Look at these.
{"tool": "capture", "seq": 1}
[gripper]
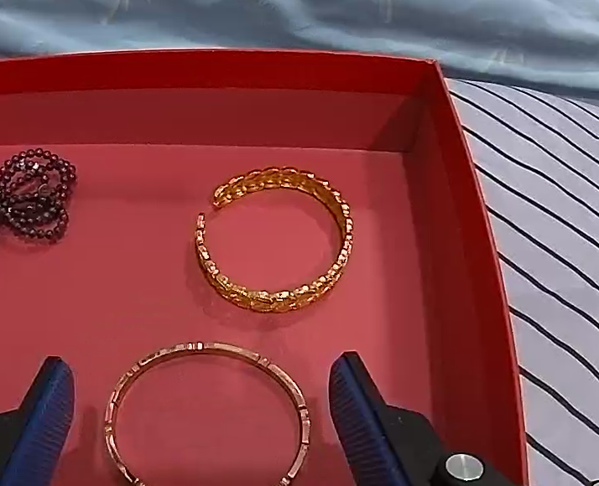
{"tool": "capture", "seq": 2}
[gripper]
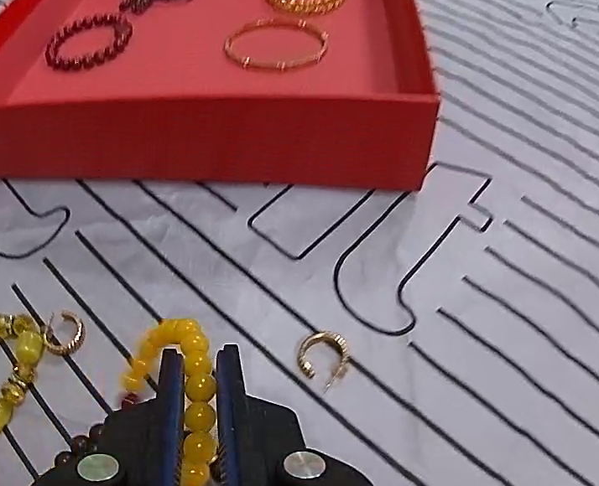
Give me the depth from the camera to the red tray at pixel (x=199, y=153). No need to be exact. about 21 centimetres
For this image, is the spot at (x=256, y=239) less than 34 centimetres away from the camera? yes
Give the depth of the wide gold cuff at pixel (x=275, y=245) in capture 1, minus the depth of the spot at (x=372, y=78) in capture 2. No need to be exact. -9 centimetres
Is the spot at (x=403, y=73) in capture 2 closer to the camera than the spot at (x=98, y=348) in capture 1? no
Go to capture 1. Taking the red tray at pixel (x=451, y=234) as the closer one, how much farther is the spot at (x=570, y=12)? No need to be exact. about 13 centimetres
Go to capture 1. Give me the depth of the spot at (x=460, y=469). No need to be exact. about 8 centimetres
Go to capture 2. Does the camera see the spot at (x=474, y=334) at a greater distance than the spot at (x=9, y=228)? no
